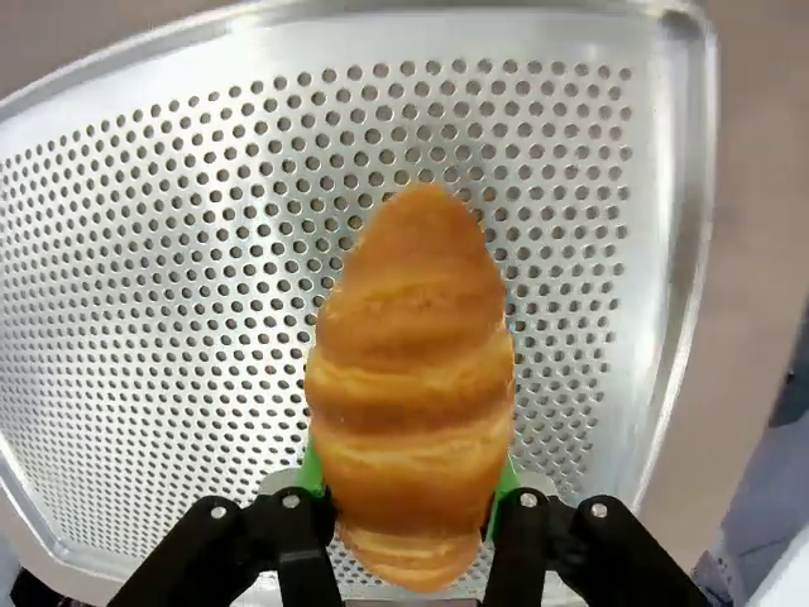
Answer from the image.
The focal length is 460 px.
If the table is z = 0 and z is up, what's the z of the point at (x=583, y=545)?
89 mm

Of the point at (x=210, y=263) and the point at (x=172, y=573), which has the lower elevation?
the point at (x=210, y=263)

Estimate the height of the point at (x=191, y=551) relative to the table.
102 mm

